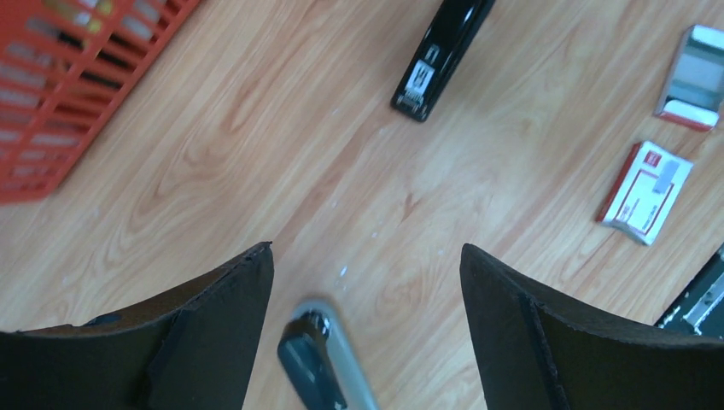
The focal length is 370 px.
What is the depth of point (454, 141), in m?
0.291
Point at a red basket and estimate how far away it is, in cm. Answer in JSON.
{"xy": [81, 46], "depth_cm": 24.1}
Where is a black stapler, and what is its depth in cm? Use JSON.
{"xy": [458, 20], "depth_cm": 24.6}
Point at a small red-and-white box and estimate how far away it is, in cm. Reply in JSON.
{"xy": [655, 172], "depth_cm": 26.8}
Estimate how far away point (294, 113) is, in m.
0.301
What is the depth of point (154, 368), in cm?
6.7
